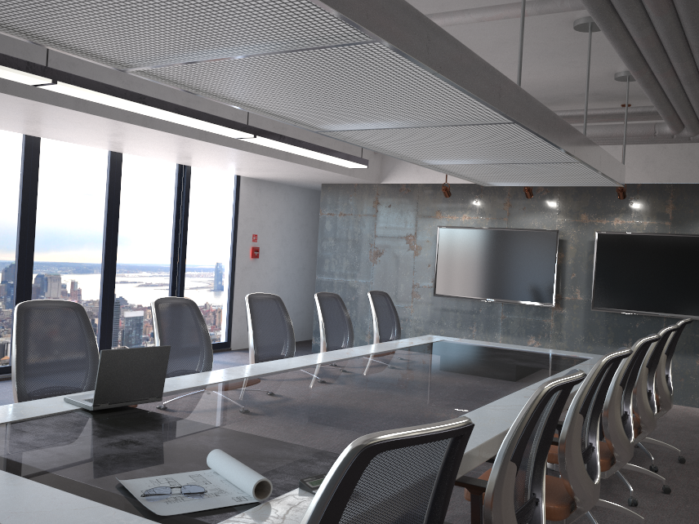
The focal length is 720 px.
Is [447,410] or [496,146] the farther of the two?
[496,146]

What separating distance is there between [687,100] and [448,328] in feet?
16.0

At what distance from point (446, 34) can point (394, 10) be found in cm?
49

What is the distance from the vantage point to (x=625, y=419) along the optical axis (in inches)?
163

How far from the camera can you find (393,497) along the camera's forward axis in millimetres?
1722

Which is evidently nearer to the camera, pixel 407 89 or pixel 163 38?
pixel 163 38

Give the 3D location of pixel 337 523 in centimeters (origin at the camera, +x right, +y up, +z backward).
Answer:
(-2, -54, -151)

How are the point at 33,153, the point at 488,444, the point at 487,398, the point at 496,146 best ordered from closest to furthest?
the point at 488,444
the point at 487,398
the point at 496,146
the point at 33,153

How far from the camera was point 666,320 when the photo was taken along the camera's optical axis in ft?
27.7

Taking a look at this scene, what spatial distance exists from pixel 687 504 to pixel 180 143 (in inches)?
215

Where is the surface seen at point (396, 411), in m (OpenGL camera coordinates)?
(0.23, -0.74, -3.61)

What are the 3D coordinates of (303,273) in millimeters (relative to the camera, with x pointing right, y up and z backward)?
(-774, -184, -12122)

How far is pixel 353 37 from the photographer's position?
265 centimetres

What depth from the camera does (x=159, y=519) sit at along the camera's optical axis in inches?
79.4

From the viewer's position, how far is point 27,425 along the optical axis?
9.56ft

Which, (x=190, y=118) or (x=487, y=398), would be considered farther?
(x=190, y=118)

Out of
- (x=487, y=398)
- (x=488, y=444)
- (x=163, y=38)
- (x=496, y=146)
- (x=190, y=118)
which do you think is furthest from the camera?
(x=190, y=118)

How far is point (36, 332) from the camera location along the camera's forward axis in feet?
12.5

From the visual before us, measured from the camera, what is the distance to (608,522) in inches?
172

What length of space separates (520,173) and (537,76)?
49.2 inches

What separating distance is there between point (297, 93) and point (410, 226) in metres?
6.55

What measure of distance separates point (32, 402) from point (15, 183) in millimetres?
4901

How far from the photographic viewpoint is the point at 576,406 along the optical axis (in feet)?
10.3
